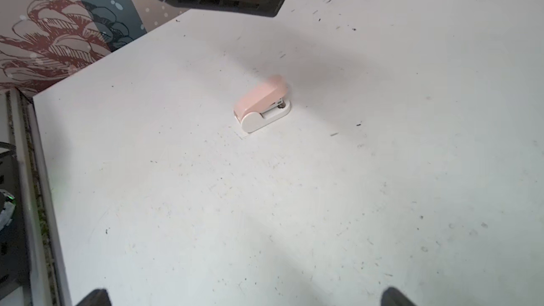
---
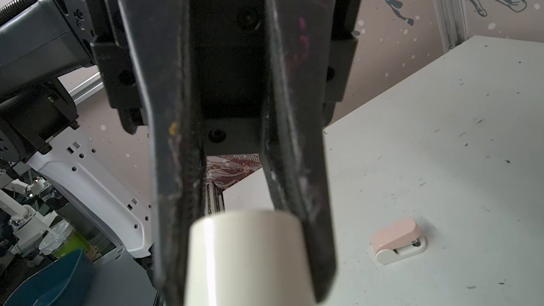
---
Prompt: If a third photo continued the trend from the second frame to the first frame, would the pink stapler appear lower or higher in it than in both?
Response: Higher

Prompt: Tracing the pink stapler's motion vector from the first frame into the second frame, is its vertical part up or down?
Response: Down

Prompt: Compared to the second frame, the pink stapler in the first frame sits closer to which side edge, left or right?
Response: Left

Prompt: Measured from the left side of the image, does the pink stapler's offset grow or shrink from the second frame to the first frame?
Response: Shrink

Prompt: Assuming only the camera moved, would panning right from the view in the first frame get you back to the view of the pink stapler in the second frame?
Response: No

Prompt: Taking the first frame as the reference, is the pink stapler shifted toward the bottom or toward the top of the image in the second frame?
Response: Toward the bottom

